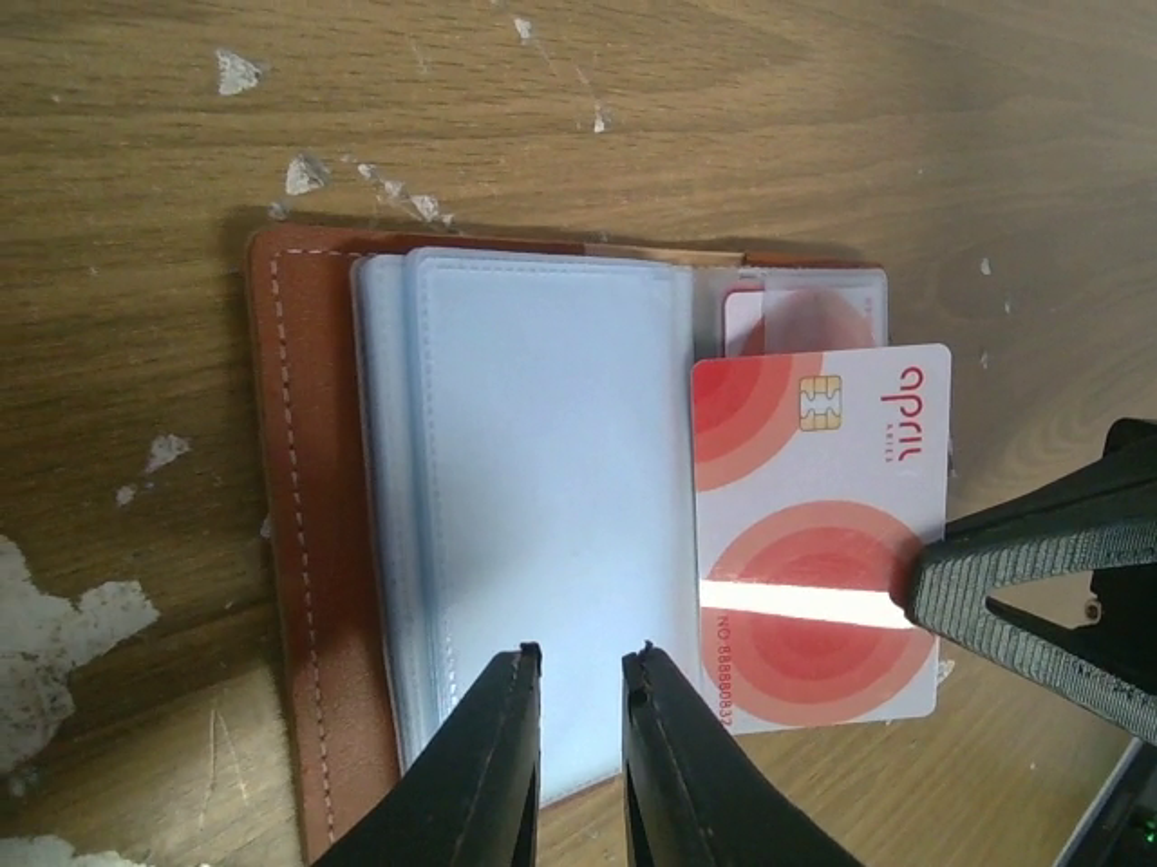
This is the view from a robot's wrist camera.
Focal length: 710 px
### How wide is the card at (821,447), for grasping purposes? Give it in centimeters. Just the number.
5.3

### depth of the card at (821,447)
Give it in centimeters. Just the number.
14.7

